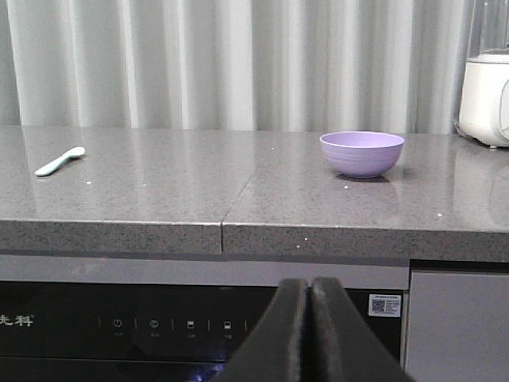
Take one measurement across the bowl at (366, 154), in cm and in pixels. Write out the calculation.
Physical size ≈ 11.6 cm
Edges: (324, 154), (399, 154)
Size in the image = 399 − 324 = 75 px
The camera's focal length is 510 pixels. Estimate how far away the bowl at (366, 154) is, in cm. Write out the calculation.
Distance = focal length × physical size ÷ size in the image = 510 × 11.6 ÷ 75 = 78.9 cm
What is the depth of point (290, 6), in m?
1.148
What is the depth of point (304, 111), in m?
1.224
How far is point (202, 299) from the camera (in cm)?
65.9
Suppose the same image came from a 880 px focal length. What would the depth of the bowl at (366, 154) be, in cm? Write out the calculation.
Distance = focal length × physical size ÷ size in the image = 880 × 11.6 ÷ 75 = 136.1 cm
